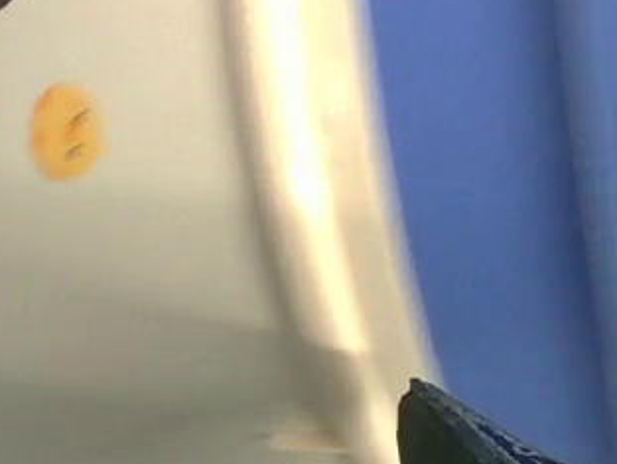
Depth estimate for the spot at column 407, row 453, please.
141 mm from the camera.

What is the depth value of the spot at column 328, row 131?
I'd estimate 134 mm.

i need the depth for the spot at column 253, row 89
It's 135 mm away.

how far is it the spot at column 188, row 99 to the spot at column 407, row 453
About 69 mm, straight-line.

